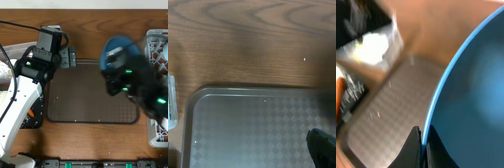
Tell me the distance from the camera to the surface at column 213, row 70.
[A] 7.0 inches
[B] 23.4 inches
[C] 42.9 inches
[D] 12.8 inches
D

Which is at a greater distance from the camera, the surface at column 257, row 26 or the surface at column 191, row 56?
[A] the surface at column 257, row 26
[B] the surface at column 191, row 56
A

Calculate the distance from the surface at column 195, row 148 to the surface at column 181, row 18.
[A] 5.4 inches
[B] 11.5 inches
B

